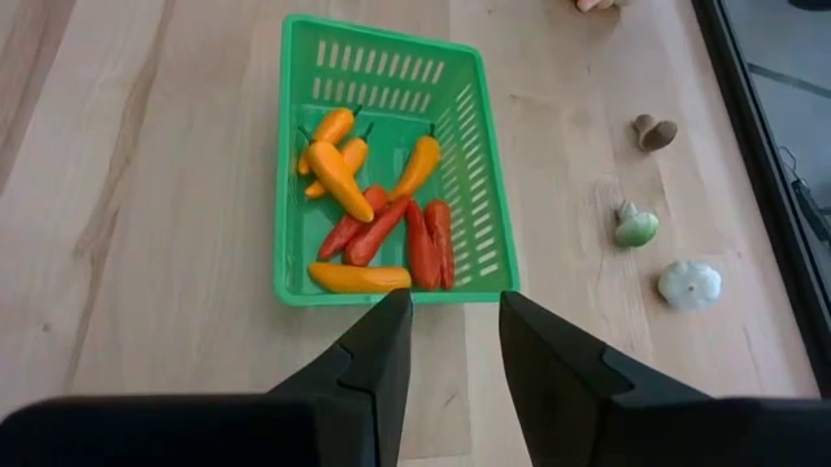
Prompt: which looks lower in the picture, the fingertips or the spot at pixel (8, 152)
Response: the fingertips

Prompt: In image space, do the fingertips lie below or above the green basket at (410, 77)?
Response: below

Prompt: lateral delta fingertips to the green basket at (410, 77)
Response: 1.6 cm to the left

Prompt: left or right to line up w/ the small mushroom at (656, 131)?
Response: right

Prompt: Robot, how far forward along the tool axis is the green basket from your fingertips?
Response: approximately 17.6 cm

